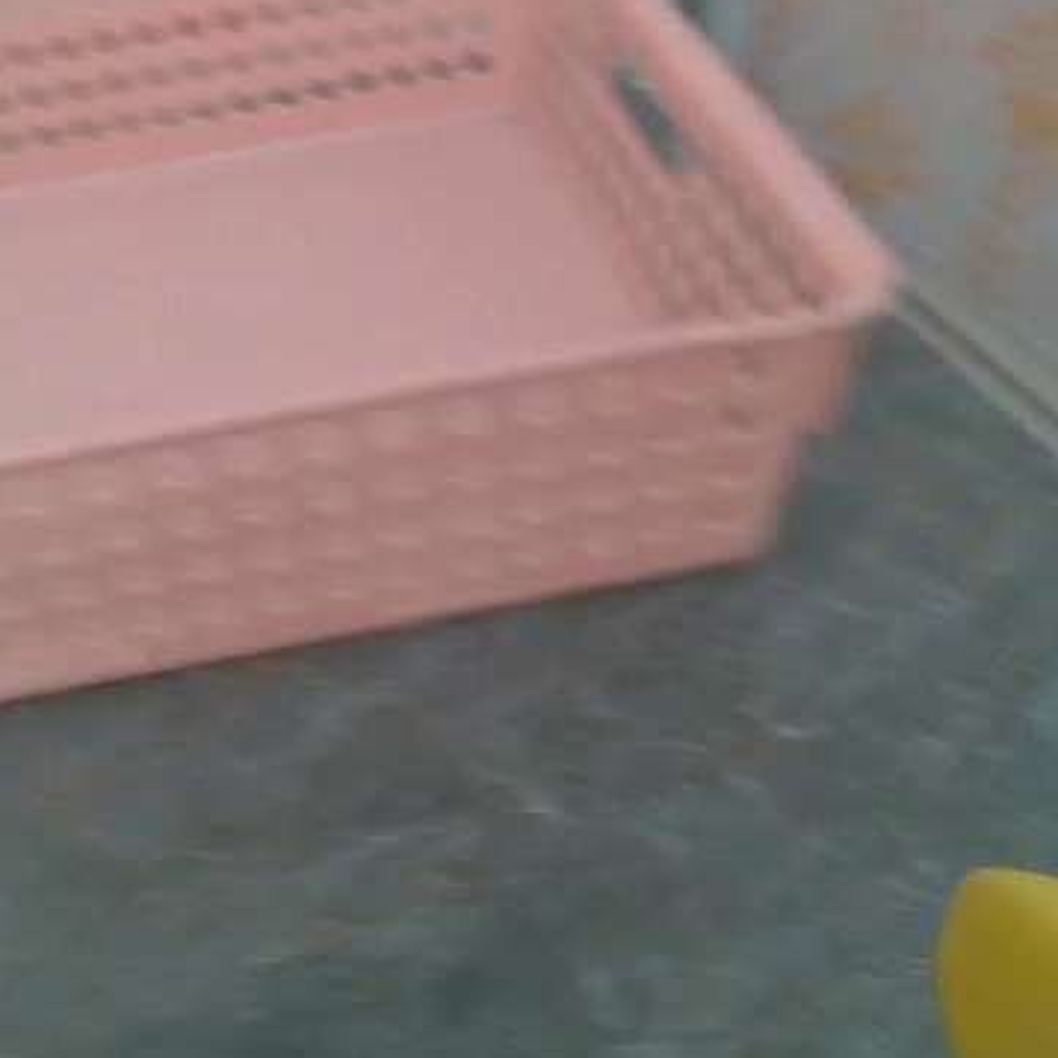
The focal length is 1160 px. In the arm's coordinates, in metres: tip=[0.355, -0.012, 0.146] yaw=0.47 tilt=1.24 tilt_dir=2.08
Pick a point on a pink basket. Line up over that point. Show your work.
Pink basket: pixel (288, 282)
Where the gripper would land: below the image
Offset right in the image ≈ -0.038 m
Offset up in the image ≈ 0.270 m
Image right, in the arm's axes = (cos(yaw), sin(yaw)) = (cos(0.47), sin(0.47)) = (0.892, 0.453)
Image up, in the arm's axes = (-sin(yaw), cos(yaw)) = (-0.453, 0.892)
Move = offset right × image right + offset up × image up = -0.038 × (0.892, 0.453) + 0.270 × (-0.453, 0.892) = (-0.156, 0.224) m
Target = tip + move = (0.355, -0.012) + (-0.156, 0.224) = (0.199, 0.212) m
Distance to move = √((-0.156)² + 0.224²) = 0.273 m
Already lined up (within 0.02 m)? 0.273 ≥ 0.02, so no
